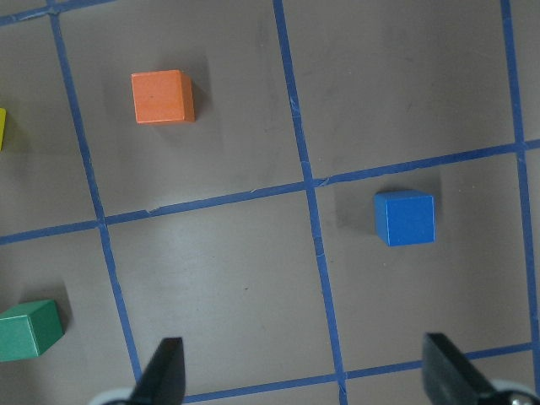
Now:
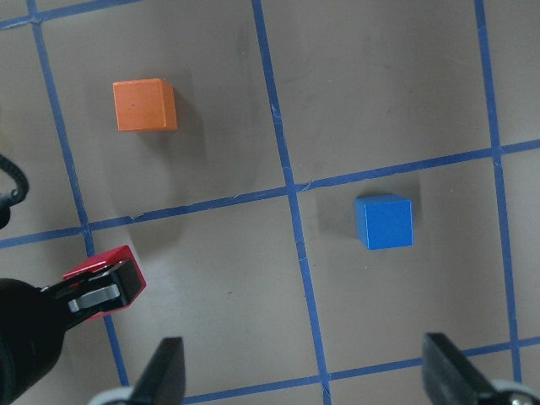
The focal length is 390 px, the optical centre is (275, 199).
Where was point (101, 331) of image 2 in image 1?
[116, 325]
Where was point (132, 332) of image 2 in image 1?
[146, 326]
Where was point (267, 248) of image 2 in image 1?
[283, 244]
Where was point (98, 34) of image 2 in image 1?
[116, 25]
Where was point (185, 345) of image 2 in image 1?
[200, 341]
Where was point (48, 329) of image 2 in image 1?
moved
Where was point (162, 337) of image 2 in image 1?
[177, 332]
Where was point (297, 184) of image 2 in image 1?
[315, 179]
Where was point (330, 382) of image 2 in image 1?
[346, 381]
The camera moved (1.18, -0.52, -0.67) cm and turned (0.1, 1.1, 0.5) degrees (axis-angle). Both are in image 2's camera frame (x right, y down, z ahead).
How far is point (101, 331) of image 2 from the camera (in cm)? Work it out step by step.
Match in image 1: (116, 325)
Lens distortion: small
Corrected for the turn = (116, 325) rotated by (-0.1, -1.1, -0.5) degrees = (108, 328)
Parallax in x = 108 - 101 = 7 px, too small to triangulate
Depth ≈ 47.5 cm
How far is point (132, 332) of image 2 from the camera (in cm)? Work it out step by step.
Match in image 1: (146, 326)
Lens distortion: small
Corrected for the turn = (146, 326) rotated by (-0.1, -1.1, -0.5) degrees = (139, 329)
Parallax in x = 139 - 132 = 7 px, too small to triangulate
Depth ≈ 47.6 cm
